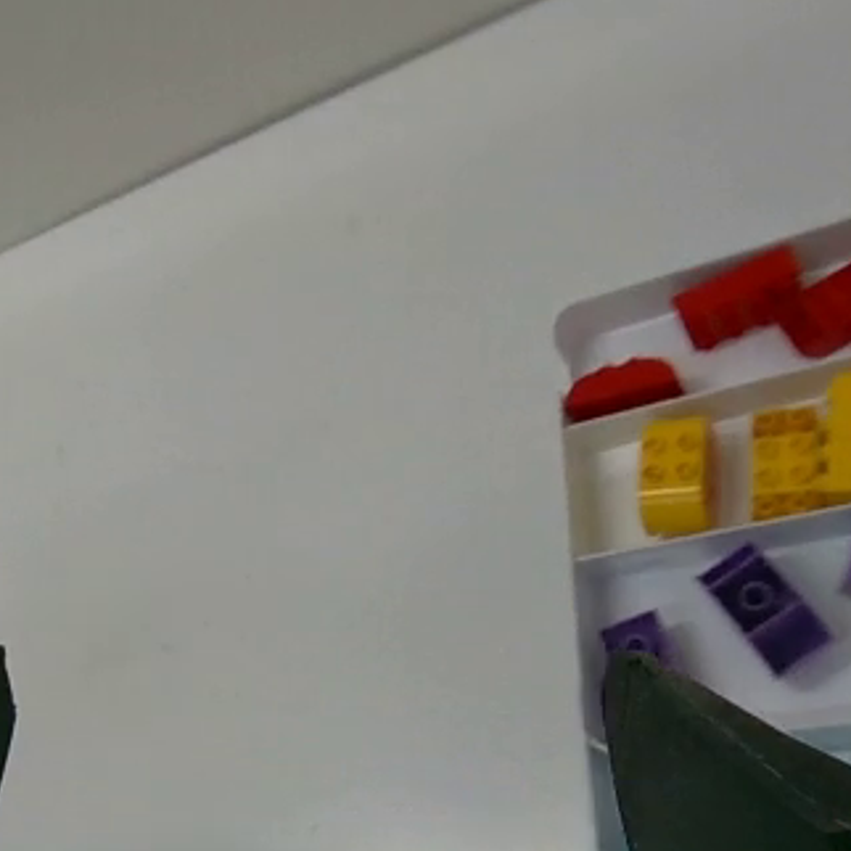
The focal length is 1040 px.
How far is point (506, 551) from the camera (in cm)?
59.9
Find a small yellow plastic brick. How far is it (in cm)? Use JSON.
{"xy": [675, 469], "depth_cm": 51.8}
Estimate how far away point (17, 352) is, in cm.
93.2
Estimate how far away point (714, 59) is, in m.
0.66
